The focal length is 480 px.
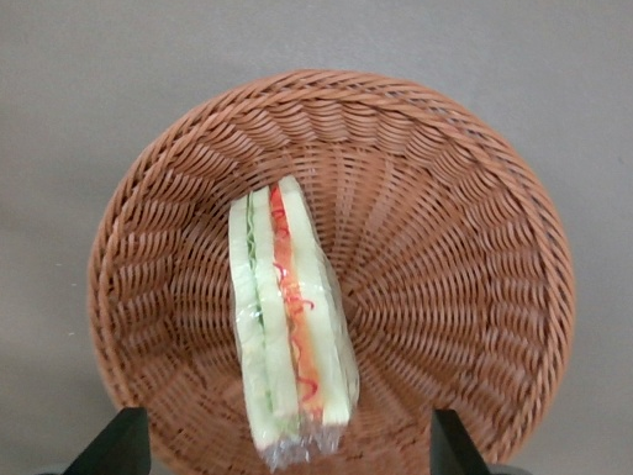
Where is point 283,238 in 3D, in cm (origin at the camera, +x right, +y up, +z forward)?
(-1.8, -0.1, 26.7)

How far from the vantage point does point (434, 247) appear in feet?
1.020

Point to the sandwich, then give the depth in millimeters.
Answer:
(288, 325), 240 millimeters

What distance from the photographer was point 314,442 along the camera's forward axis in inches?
8.57

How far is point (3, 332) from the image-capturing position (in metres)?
0.356

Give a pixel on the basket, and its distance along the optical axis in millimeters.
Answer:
[448,270], 314 millimeters

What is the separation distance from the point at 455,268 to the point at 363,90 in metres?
0.133

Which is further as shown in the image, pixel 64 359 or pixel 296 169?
pixel 64 359

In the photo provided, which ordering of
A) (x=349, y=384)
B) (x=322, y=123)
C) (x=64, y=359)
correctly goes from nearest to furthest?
(x=349, y=384)
(x=322, y=123)
(x=64, y=359)

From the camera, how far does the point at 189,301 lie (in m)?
0.331

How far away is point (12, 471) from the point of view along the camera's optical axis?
38.0 cm

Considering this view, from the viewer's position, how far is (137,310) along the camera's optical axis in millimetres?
312

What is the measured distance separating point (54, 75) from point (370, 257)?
0.236m

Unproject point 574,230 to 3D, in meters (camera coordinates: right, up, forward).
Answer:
(0.176, 0.005, 0.321)

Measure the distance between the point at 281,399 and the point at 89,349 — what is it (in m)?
0.206

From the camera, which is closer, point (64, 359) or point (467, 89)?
point (467, 89)

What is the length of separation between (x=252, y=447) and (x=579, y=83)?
0.330 meters

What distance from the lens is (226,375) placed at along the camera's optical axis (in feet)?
1.113

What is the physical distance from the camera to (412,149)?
292 millimetres
